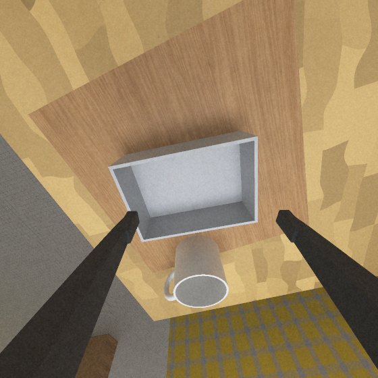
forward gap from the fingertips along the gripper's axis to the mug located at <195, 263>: 7.7 cm.
